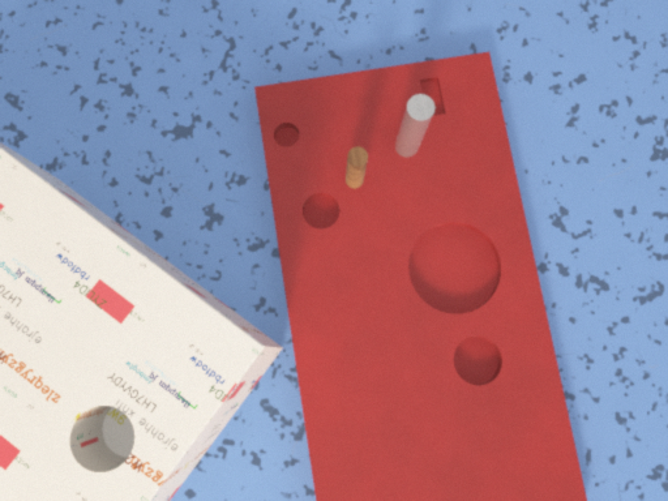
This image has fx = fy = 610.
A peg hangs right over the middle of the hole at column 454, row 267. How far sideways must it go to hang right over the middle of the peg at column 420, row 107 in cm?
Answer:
5.9 cm
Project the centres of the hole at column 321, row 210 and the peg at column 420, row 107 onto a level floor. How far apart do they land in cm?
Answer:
4.9 cm
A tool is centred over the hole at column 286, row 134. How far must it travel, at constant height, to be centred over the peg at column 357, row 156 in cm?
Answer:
3.7 cm
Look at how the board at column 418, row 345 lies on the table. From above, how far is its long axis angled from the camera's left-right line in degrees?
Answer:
81 degrees
